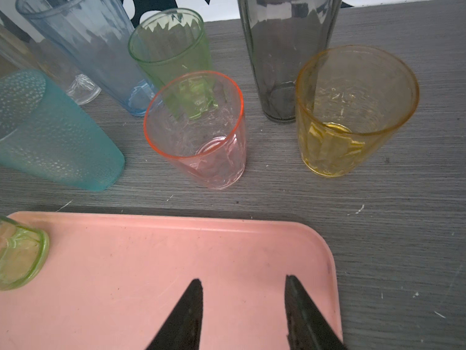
**If the tall blue tumbler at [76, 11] gets towed away from the middle of the image, which side goes first, right or left?**
left

**To move the salmon-pink tray at [123, 264] toward the frame edge it is already nearest, should the wrist yaw right or left?**
right

**The tall blue tumbler should sit in the middle of the final image. Adding canvas is not allowed, only trimming: which side, right or left?**
right

